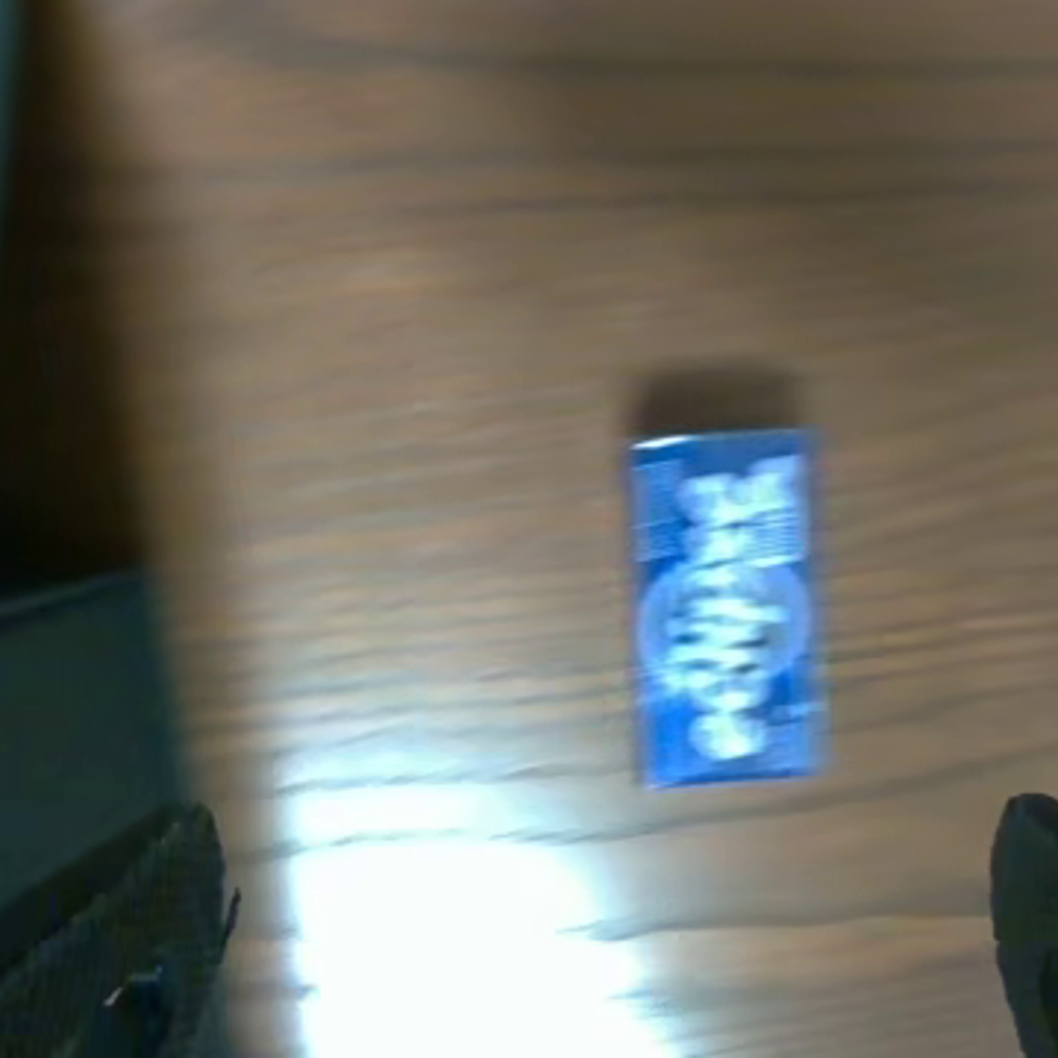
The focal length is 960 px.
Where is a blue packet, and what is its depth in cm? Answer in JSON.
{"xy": [721, 609], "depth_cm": 20.7}
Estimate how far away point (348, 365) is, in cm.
22.0
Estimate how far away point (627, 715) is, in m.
0.231
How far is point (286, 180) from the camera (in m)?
0.216
